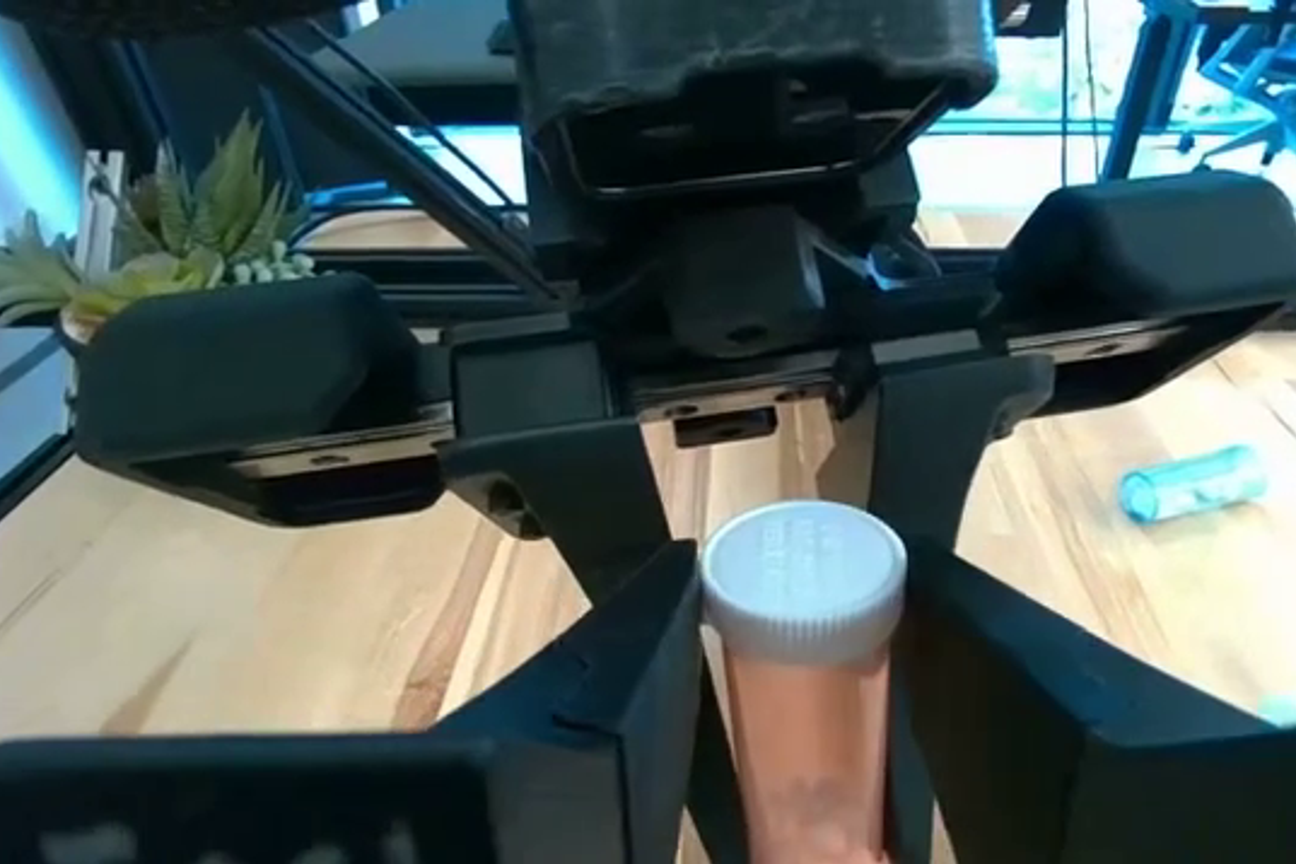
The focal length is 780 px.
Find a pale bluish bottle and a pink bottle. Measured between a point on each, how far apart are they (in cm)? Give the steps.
Pale bluish bottle: pixel (1203, 483), depth: about 34.0 cm
Pink bottle: pixel (804, 558), depth: about 9.9 cm
Difference in the image plane: about 19.6 cm
Depth difference = 34.0 - 9.9 = 24.1 cm
Distance = sqrt(difference in the image plane^2 + depth difference^2) = sqrt(19.6^2 + 24.1^2) = 31.1 cm
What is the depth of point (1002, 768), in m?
0.072
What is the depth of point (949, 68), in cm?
9.1
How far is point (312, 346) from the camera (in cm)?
10.1
